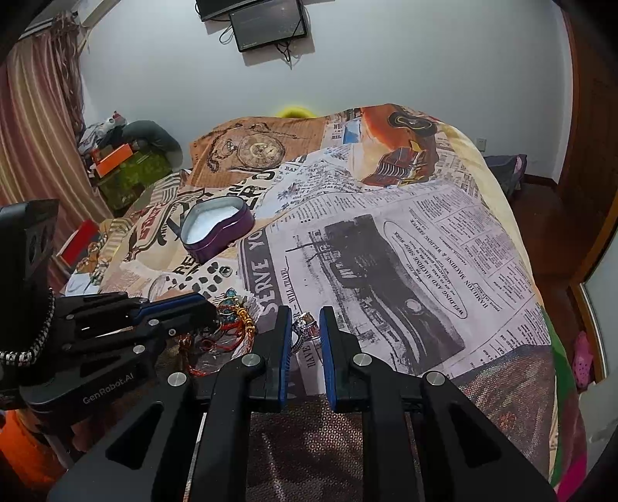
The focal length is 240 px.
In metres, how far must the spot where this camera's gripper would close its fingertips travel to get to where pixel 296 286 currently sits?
0.061

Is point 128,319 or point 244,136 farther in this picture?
point 244,136

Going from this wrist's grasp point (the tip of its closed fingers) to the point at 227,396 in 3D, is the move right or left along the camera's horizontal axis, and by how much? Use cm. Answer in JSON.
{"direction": "left", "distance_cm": 2.3}

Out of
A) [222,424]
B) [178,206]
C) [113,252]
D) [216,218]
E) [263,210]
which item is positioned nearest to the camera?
[222,424]

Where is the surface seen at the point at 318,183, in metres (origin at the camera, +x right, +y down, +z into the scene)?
(0.025, -0.105, 0.337)

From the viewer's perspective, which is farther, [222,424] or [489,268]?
[489,268]

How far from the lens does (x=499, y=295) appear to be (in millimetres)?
153

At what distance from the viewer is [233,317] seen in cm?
17.2

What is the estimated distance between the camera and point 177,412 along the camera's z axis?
0.167 feet

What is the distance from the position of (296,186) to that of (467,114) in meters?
1.448

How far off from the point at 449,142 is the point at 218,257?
22.20 inches

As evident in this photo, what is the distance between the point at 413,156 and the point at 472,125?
1201 millimetres

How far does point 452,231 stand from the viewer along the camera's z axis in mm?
221

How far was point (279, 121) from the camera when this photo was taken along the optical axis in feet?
2.288

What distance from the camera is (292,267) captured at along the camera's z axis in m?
0.209

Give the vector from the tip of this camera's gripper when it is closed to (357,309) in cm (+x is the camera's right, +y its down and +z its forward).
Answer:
(4.0, 0.3, 3.8)

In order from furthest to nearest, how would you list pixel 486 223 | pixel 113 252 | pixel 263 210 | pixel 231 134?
pixel 113 252 > pixel 231 134 > pixel 263 210 > pixel 486 223

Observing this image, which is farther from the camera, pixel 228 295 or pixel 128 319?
pixel 228 295

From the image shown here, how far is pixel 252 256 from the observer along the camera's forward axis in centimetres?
22.3

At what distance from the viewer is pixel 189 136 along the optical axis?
1439 mm

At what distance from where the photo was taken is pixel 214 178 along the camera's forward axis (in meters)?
0.571

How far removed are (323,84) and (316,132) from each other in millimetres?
738

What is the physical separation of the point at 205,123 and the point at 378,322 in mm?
1691

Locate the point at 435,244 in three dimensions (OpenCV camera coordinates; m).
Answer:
(0.136, -0.011, 0.216)

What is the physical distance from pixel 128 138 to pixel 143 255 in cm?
143.9

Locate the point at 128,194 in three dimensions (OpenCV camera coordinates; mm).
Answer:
(-1214, -423, 1310)

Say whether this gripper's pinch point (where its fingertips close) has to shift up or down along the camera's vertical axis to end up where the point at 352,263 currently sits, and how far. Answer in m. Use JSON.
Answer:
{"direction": "up", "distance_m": 0.029}
